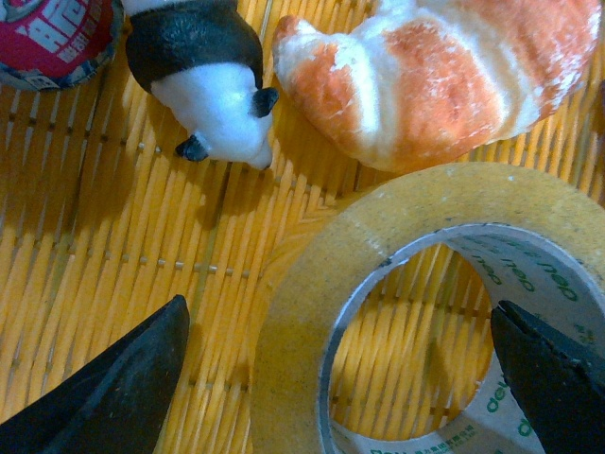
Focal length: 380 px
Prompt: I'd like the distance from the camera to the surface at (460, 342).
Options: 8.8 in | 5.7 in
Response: 5.7 in

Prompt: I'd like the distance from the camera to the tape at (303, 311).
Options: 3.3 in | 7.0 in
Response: 3.3 in

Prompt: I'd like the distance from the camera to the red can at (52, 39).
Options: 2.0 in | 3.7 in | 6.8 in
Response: 3.7 in

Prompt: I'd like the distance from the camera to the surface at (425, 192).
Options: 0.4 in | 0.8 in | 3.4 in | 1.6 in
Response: 3.4 in

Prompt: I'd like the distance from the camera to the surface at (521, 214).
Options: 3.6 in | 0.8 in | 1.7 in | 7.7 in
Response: 3.6 in

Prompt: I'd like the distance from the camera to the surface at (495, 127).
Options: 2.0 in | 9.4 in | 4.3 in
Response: 4.3 in

